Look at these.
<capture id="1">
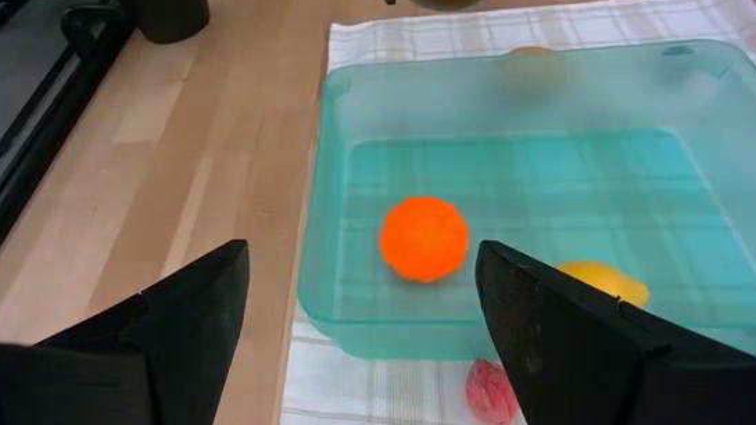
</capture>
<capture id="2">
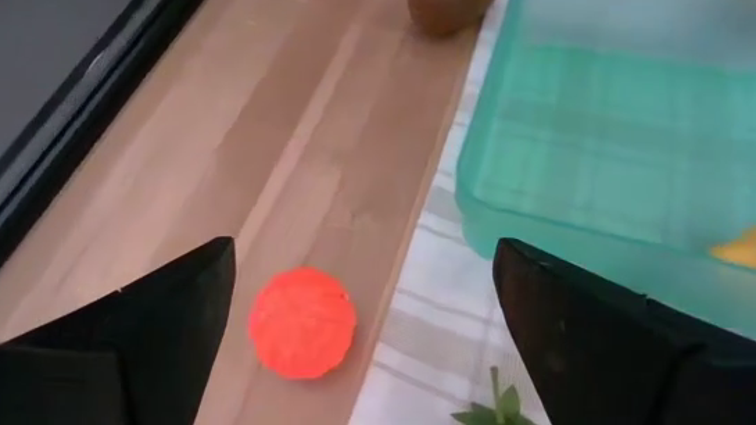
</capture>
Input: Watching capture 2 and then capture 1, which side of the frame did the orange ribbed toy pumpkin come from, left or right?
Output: left
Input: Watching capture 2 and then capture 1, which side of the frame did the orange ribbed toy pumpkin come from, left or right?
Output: left
